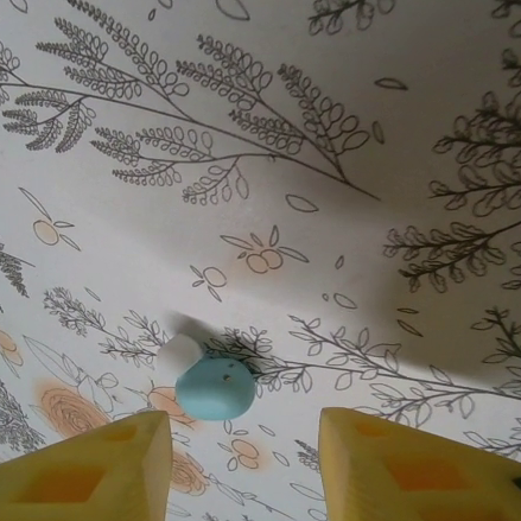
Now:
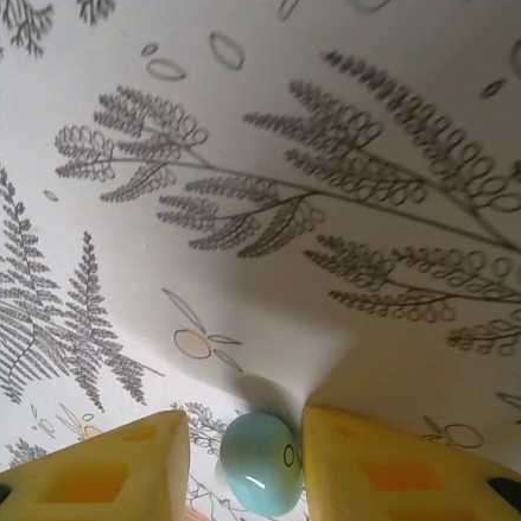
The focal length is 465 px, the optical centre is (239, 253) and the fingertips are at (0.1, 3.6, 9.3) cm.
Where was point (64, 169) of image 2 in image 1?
out of view
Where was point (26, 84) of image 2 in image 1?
out of view
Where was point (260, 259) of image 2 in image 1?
[69, 152]
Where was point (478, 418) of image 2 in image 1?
[218, 259]
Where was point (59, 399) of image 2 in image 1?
out of view
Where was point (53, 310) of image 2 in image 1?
out of view
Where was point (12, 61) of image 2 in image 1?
out of view
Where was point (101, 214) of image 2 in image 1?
out of view
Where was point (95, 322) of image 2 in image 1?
out of view
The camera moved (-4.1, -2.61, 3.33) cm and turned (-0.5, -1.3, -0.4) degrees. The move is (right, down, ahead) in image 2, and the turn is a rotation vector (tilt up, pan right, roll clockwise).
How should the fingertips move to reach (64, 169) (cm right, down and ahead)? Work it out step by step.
Same point in image 1: out of view, so can't triangulate
Depth ≈ 8.5 cm
Right of the camera = (x - centre x) * depth / focal length = (64 - 239) * 8.5 / 465 = -3.2 cm
Down from the camera = (y - centre y) * depth / focal length = (169 - 253) * 8.5 / 465 = -1.5 cm
Offset = (right, down, depth) - fingertips = (-3.2, -1.5, 8.5) - (0.1, 3.6, 9.3) = (-3.3, -5.1, -0.8) cm
Between the fingers? no
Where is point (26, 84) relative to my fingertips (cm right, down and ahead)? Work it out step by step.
Same point in image 1: out of view, so can't triangulate
Depth ≈ 7.9 cm
Right of the camera = (x - centre x) * depth / focal length = (26 - 239) * 7.9 / 465 = -3.6 cm
Down from the camera = (y - centre y) * depth / focal length = (84 - 253) * 7.9 / 465 = -2.9 cm
Offset = (right, down, depth) - fingertips = (-3.6, -2.9, 7.9) - (0.1, 3.6, 9.3) = (-3.7, -6.5, -1.4) cm
Between the fingers? no
